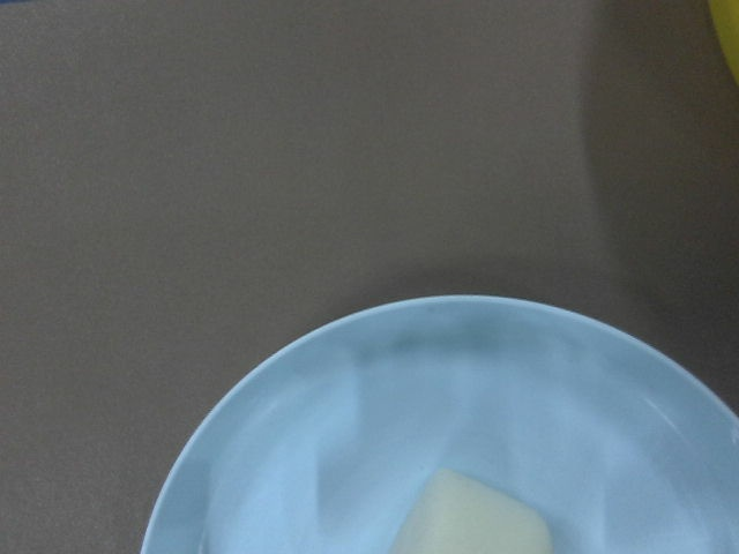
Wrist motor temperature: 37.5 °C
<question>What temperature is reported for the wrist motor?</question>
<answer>The reported wrist motor temperature is 37.5 °C.</answer>
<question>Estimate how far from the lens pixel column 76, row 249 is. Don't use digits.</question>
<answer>eighteen centimetres</answer>
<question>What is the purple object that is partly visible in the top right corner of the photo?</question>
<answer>The object in the top right corner is yellow rather than purple, and too little of it is visible to identify it.</answer>
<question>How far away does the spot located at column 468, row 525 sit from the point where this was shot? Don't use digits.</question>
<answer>fifteen centimetres</answer>
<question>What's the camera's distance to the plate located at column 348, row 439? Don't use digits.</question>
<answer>sixteen centimetres</answer>
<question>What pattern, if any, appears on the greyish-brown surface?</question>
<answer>None; it is plain</answer>
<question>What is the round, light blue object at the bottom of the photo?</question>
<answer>A plate</answer>
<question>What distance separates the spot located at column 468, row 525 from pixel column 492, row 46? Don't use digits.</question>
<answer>fourteen centimetres</answer>
